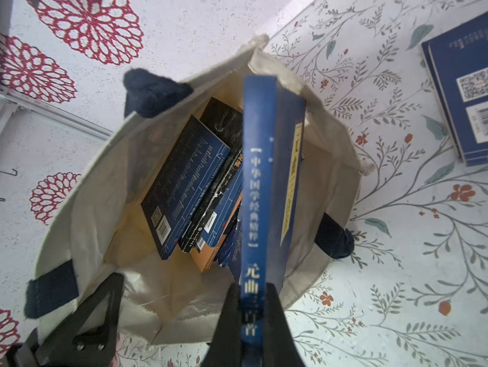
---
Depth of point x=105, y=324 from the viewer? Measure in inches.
9.4

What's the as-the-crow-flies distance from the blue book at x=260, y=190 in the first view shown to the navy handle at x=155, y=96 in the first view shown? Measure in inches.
4.2

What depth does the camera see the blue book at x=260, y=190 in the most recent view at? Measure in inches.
2.7

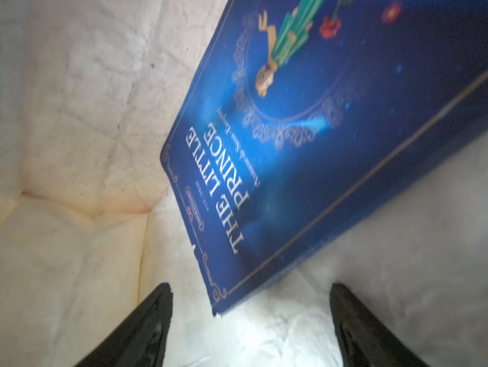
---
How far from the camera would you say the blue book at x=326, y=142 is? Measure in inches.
3.3

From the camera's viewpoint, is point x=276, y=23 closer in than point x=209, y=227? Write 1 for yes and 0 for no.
1

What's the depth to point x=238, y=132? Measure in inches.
4.8

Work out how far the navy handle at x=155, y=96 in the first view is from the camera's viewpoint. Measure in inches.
5.3

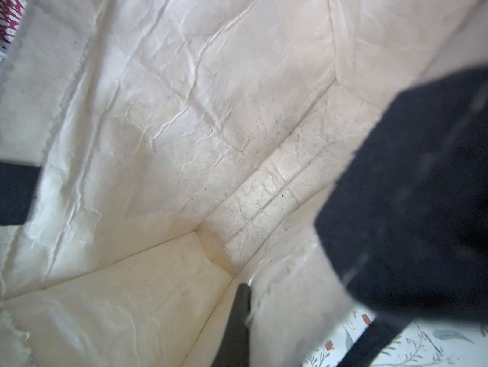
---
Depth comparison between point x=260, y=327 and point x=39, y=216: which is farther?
point x=39, y=216

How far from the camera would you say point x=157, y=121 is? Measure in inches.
5.9

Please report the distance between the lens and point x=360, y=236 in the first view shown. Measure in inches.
8.9

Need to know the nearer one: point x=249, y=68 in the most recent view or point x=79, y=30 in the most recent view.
point x=79, y=30 in the most recent view

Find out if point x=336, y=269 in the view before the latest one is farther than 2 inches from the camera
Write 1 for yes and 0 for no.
1

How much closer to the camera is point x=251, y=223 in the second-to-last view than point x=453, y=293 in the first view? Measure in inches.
2.0

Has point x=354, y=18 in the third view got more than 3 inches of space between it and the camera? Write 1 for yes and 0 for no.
1

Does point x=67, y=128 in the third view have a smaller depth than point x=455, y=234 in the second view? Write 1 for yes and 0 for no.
0

